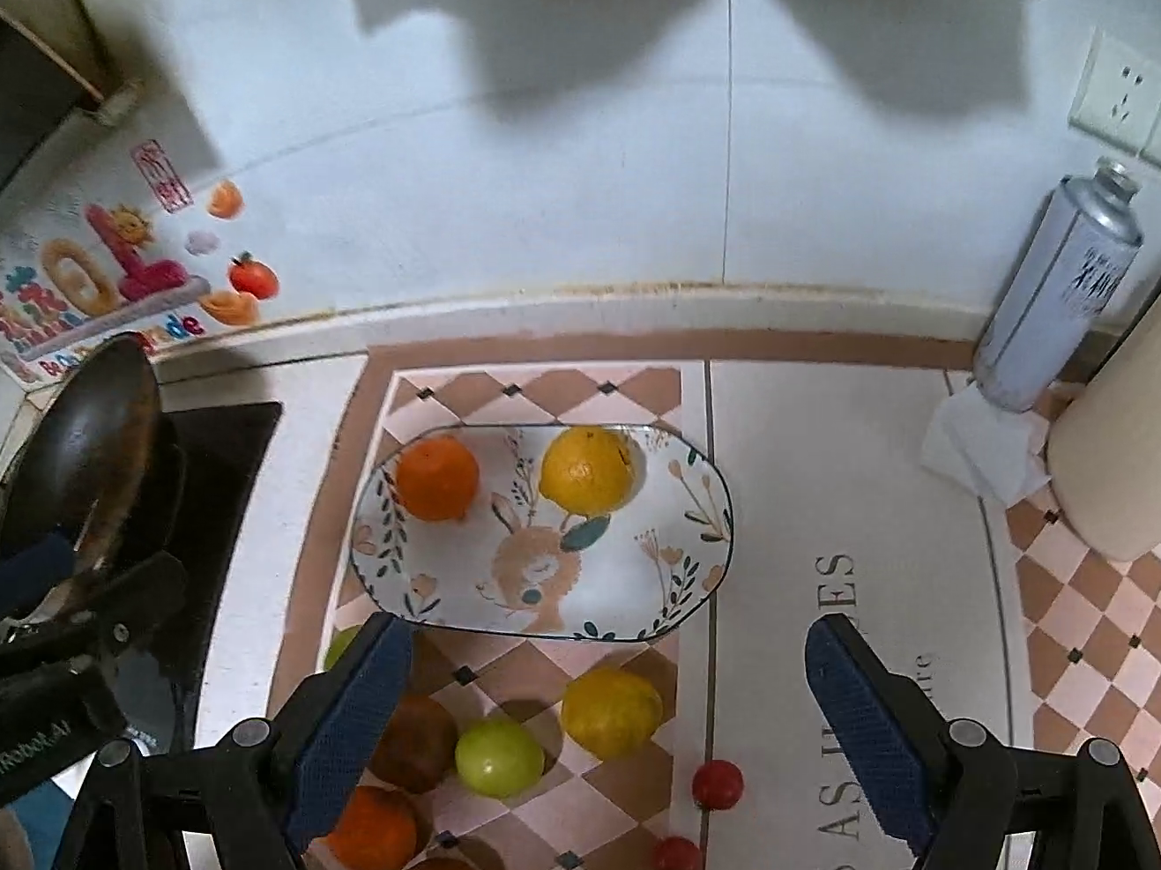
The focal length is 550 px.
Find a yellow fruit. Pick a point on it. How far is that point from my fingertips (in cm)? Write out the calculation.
Where the fingertips would meet: pixel (611, 619), depth ≈ 12.9 cm
Yellow fruit: pixel (588, 465), depth ≈ 34.8 cm
Ahead = object depth − fingertip depth = 34.8 − 12.9 = 21.9 cm
Right of the fingertips ≈ -1.3 cm
Down from the fingertips ≈ -3.9 cm
Distance = √(ahead² + right² + down²) = √(21.9² + (-1.3)² + (-3.9)²) = 22.3 cm
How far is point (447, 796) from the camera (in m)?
0.31
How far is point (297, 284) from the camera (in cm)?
45.0
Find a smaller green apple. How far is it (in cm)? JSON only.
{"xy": [500, 760], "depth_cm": 27.2}
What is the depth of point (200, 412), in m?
0.51
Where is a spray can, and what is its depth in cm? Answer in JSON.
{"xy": [1038, 346], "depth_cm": 33.3}
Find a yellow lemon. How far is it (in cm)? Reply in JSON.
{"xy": [612, 709], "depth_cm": 28.3}
